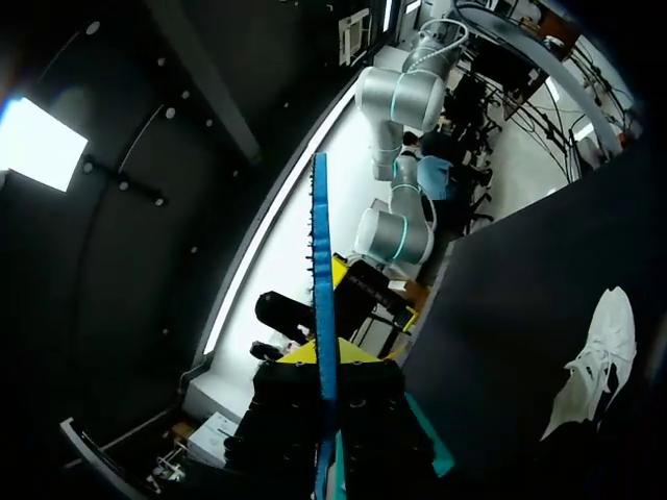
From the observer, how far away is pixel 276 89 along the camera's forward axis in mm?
2609

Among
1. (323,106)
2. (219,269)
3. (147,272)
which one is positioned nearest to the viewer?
(147,272)

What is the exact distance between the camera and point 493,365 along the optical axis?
360 millimetres

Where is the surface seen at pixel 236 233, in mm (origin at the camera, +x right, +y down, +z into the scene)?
(-1419, -318, 3052)

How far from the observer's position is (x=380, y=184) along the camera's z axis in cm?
343.0

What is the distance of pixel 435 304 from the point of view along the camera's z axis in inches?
33.71

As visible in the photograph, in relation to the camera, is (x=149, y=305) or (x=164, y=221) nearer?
(x=164, y=221)

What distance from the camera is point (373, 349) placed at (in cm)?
315.1

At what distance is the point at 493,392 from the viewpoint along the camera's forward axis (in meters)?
0.308

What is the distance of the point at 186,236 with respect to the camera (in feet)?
8.345

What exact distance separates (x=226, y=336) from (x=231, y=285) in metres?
1.064

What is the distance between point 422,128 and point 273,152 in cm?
330.2

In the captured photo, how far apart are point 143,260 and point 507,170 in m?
4.310

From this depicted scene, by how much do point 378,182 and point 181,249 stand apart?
3.192 meters

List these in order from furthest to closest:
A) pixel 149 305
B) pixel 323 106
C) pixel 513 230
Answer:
pixel 323 106, pixel 149 305, pixel 513 230

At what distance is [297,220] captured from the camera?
3437 millimetres

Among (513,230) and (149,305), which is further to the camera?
(149,305)

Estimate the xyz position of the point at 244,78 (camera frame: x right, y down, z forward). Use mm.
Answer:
(-1091, -2215, 1931)

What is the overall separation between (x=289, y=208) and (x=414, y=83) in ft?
10.844

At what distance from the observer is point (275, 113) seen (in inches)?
116.46

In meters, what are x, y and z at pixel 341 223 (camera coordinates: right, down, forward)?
(0.151, -0.491, 3.378)

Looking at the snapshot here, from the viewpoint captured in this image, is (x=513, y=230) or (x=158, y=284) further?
(x=158, y=284)

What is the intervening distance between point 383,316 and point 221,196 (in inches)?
120.30
